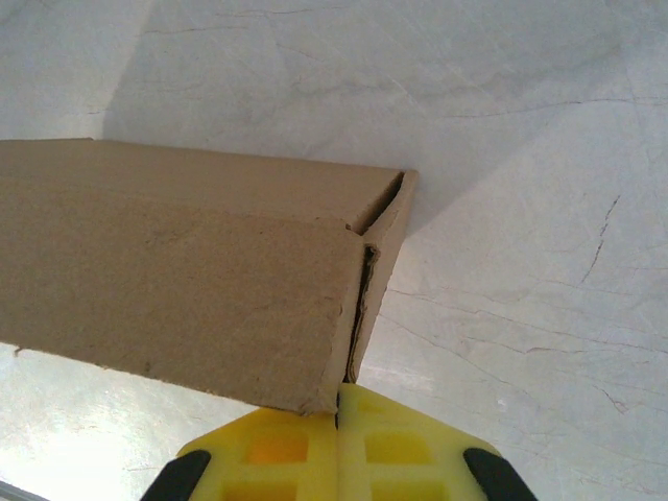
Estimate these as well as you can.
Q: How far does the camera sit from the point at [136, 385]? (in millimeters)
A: about 300 millimeters
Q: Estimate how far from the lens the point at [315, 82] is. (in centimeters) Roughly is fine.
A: about 22 centimeters
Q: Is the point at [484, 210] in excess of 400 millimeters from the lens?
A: no
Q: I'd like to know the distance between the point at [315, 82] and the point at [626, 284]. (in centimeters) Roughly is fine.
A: about 19 centimeters
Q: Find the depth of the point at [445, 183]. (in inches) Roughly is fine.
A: about 8 inches
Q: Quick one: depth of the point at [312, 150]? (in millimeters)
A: about 228 millimeters
